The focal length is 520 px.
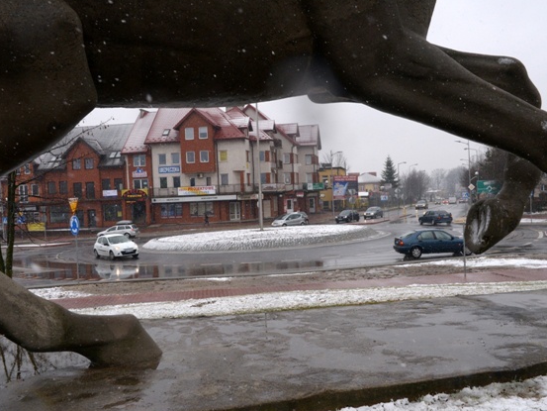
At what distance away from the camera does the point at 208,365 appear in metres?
4.02

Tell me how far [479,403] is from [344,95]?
217 centimetres

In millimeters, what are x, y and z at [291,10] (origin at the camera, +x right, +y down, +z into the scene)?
(105, -1157, 3120)

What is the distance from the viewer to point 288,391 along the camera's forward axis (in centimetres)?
338

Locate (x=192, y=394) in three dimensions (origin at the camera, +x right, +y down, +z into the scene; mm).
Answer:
(-529, 1231, 3404)

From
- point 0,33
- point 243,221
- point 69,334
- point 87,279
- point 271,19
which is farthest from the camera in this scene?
point 243,221

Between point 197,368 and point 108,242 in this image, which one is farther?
point 108,242

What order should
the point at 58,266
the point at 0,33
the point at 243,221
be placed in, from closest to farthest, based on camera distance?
1. the point at 0,33
2. the point at 58,266
3. the point at 243,221

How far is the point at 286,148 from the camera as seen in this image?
64.9 meters

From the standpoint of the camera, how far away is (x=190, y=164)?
5426cm

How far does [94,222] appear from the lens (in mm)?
58311

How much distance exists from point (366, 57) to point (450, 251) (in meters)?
20.8

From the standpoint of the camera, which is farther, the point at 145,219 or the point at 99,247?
the point at 145,219

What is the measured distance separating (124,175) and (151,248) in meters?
25.5

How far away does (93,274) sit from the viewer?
2189 centimetres

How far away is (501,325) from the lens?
4.86m

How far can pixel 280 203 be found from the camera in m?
61.2

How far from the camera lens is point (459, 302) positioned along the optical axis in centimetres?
608

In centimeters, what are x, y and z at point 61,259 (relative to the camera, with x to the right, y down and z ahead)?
(-1220, 314, 3004)

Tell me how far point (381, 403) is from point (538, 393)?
41.0 inches

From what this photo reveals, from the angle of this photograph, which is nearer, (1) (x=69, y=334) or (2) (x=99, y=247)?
(1) (x=69, y=334)

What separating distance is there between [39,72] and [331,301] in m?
7.52

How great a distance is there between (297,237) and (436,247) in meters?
10.3
